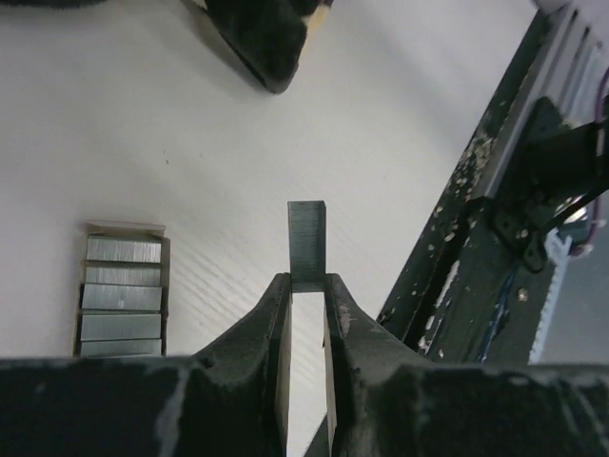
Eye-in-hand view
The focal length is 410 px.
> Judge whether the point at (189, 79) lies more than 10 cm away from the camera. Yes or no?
Yes.
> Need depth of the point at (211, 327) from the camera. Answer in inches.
9.1 in.
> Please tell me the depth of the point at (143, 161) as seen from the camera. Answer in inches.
9.1 in.
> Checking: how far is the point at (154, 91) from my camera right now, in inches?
9.5 in.
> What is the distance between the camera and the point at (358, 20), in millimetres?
339 mm.
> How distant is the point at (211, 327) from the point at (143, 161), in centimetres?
10.0 cm.
